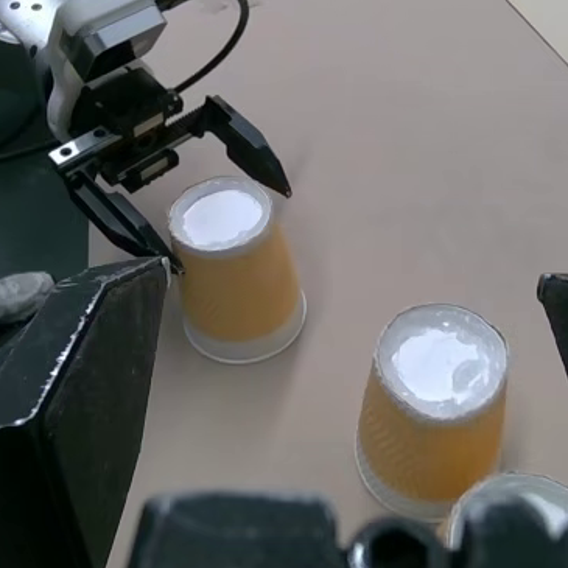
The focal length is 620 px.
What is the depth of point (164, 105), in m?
0.337
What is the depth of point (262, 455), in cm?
30.2
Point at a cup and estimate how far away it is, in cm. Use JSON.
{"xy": [241, 291], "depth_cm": 30.7}
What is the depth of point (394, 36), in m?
0.553
